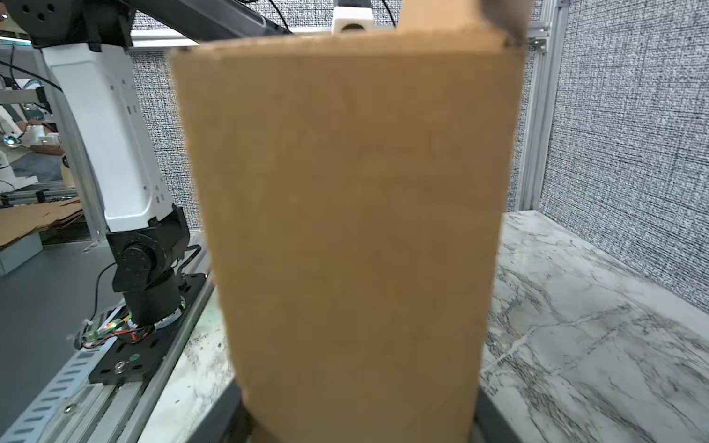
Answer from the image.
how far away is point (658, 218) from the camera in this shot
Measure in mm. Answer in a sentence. Point (658, 218) appears at a camera distance of 527 millimeters.
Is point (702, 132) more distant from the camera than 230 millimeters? yep
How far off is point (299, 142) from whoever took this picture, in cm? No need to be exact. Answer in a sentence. Measured from the camera, point (299, 142) is 5 centimeters away.
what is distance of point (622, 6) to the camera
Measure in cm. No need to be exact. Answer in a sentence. The range from the camera to point (622, 6) is 53 centimeters.
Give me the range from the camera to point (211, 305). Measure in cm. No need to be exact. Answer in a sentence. Seen from the camera, point (211, 305) lies at a depth of 50 centimeters.
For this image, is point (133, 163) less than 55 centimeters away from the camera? yep
